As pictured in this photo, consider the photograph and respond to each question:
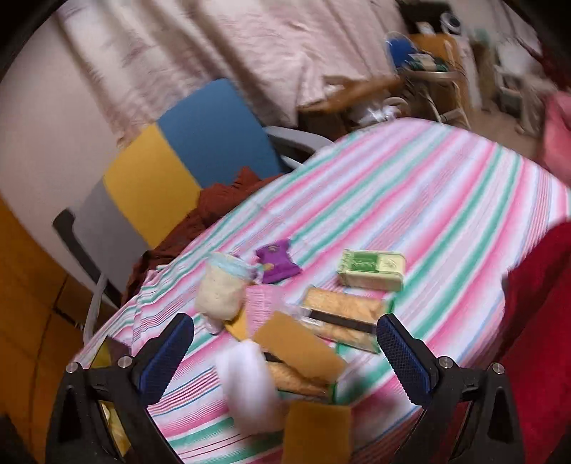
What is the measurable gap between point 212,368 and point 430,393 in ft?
0.90

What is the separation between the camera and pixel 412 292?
0.675 ft

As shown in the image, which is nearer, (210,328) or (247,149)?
(210,328)

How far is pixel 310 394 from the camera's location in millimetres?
177

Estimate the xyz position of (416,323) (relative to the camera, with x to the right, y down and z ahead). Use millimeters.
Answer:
(131, 74, 182)

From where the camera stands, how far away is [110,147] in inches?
32.03

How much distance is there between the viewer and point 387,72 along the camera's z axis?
964 mm

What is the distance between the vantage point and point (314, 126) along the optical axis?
841mm

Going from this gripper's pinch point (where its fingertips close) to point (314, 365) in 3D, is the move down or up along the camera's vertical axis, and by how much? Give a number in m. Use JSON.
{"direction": "down", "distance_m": 0.045}

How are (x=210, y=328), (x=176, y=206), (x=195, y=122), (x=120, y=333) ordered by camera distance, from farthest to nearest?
(x=176, y=206) → (x=195, y=122) → (x=120, y=333) → (x=210, y=328)

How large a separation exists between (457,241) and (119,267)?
51.37 inches

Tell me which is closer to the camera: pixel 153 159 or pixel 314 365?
pixel 314 365

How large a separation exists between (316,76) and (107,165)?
118.5 cm

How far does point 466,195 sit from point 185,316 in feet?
1.20

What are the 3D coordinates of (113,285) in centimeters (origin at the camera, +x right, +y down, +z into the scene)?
(-96.3, 20.3, 95.2)

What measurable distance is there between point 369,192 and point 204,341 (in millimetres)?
348

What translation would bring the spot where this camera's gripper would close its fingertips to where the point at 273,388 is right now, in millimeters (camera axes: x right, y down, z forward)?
(-11, 92, 46)

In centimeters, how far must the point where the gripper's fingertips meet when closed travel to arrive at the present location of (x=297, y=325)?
3.9

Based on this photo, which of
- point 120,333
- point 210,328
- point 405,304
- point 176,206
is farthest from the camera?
point 176,206

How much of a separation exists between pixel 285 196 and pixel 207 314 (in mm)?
275

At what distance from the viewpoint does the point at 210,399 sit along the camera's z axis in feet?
0.72

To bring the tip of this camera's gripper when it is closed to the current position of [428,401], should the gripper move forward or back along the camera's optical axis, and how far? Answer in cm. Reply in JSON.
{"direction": "back", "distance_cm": 7.9}

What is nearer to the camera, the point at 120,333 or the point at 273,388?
the point at 273,388

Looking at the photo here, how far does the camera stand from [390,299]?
0.650 ft

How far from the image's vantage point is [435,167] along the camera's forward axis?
298 mm

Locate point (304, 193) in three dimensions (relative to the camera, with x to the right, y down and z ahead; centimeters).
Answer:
(3.8, -10.5, 40.9)

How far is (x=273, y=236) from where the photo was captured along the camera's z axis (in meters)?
0.37
